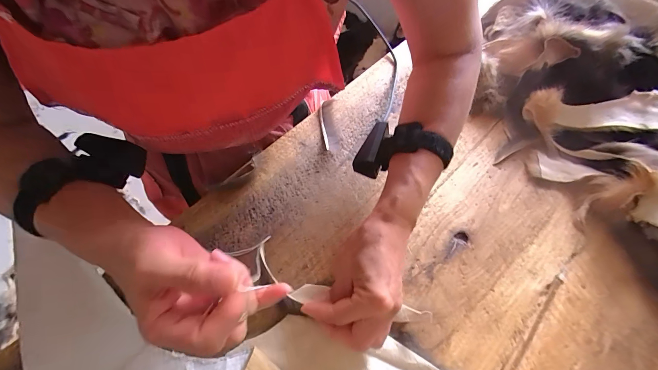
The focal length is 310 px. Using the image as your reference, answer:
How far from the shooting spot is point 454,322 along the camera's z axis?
33.5cm

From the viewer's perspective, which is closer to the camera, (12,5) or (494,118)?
(12,5)

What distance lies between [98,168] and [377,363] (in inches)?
12.98

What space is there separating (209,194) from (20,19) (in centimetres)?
23.9

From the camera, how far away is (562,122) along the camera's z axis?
1.468 ft

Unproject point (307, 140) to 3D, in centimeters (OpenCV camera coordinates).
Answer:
(-3.0, -6.4, 44.1)

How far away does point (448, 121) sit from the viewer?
318 mm

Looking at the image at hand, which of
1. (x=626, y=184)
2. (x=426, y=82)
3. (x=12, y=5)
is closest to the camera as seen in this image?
(x=12, y=5)

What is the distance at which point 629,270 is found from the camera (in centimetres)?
36.8

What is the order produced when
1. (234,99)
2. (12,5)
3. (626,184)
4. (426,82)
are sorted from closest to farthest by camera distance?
(12,5), (234,99), (426,82), (626,184)

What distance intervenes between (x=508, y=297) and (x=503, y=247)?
5.9 centimetres

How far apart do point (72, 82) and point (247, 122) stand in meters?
0.13

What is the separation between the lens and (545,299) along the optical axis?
35.4cm

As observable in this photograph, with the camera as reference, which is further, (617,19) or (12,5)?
(617,19)

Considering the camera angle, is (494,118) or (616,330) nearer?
(616,330)

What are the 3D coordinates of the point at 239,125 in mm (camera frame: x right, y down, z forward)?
(-86, -57, 295)

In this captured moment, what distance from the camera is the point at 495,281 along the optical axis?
0.36 metres

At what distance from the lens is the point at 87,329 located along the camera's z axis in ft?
0.99

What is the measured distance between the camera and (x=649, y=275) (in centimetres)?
36.7

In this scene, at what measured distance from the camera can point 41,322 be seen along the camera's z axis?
30.5 centimetres

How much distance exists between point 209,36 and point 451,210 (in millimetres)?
334

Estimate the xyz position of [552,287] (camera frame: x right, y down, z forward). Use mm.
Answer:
(262, 120, 360)

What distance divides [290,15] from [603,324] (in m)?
0.45
